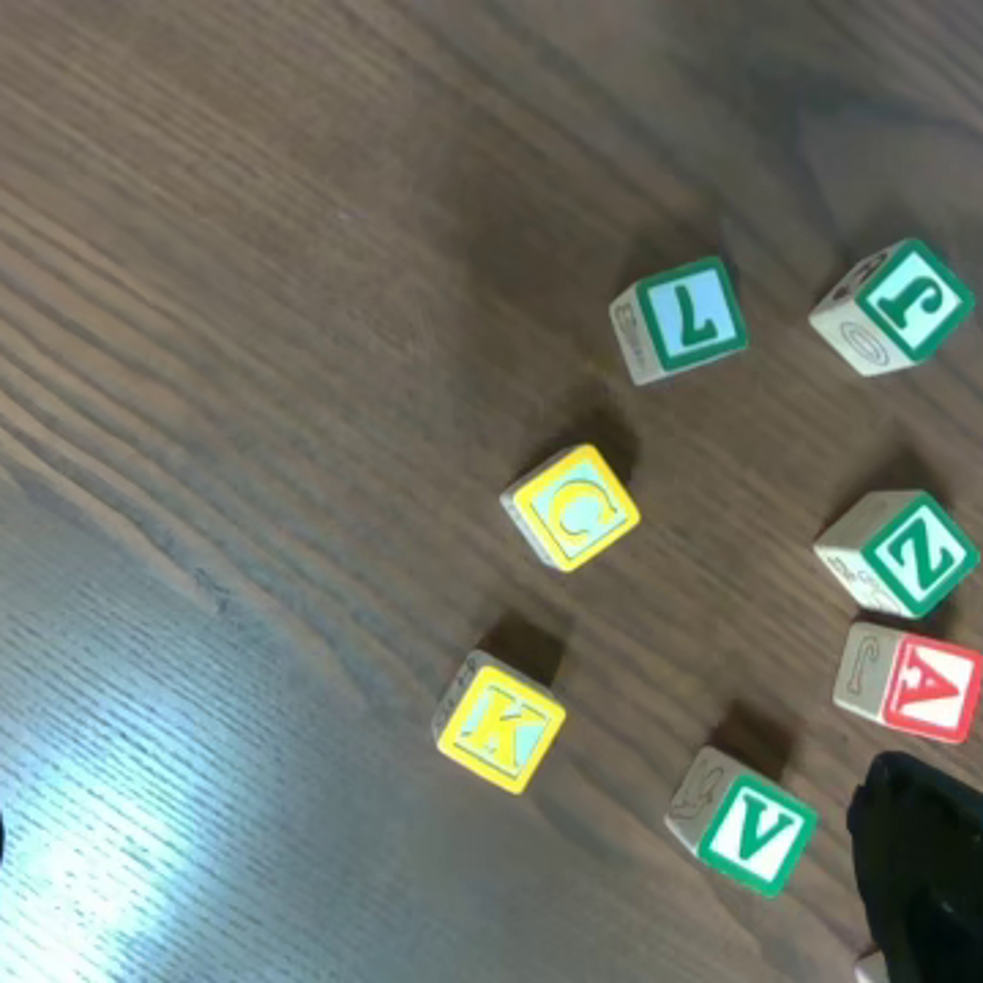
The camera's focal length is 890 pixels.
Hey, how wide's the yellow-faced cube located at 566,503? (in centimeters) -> Side to side, the width of the yellow-faced cube located at 566,503 is about 3.3 centimetres.
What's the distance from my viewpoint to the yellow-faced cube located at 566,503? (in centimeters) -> The yellow-faced cube located at 566,503 is at a depth of 27.3 centimetres.
